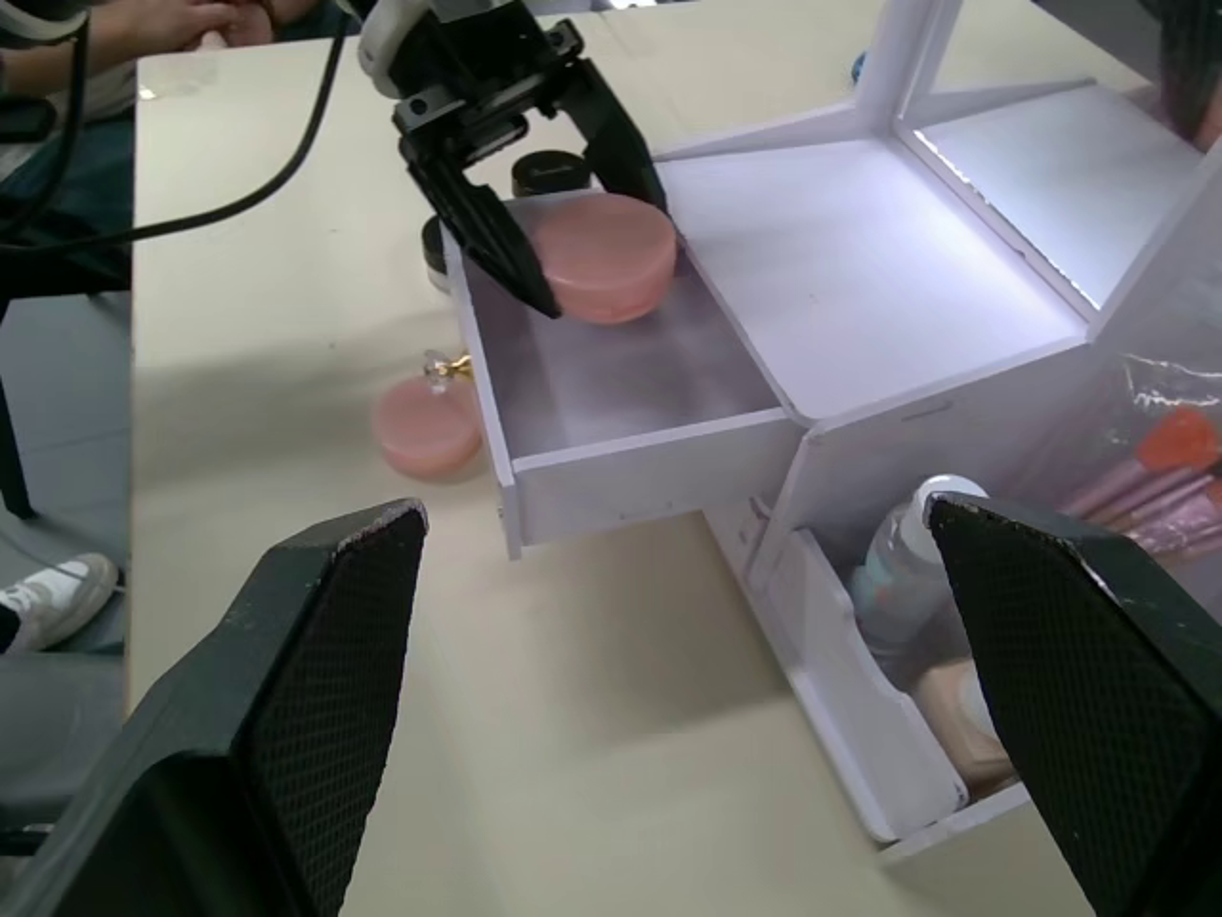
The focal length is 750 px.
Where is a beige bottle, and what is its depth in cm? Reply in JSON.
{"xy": [948, 696], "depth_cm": 24.2}
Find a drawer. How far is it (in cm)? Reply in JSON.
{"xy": [592, 457], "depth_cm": 23.4}
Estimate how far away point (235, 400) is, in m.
0.383
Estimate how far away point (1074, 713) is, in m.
0.073
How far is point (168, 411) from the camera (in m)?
0.375
